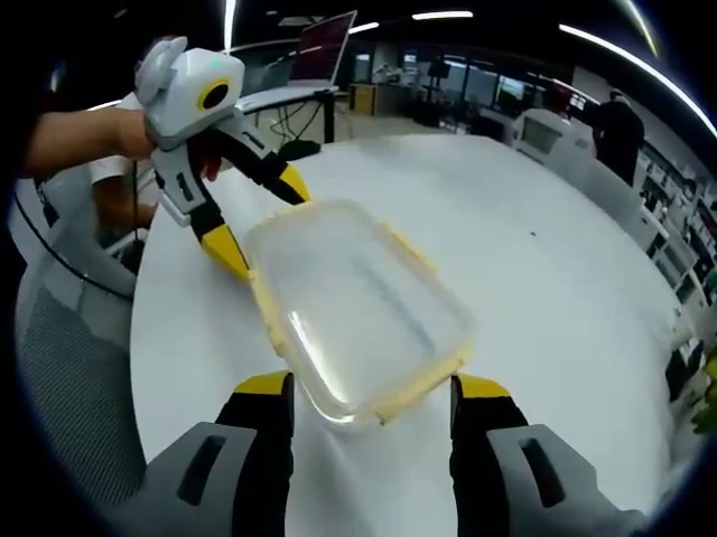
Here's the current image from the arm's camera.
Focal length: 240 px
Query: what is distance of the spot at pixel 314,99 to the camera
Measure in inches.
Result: 18.2 inches
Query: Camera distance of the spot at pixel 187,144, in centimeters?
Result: 12.8 centimeters
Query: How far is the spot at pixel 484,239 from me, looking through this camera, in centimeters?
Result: 29.9 centimeters
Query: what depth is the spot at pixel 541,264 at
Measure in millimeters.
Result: 275 millimeters
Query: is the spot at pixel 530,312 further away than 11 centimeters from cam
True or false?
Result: True
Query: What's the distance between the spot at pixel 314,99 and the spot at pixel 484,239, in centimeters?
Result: 50.8 centimeters
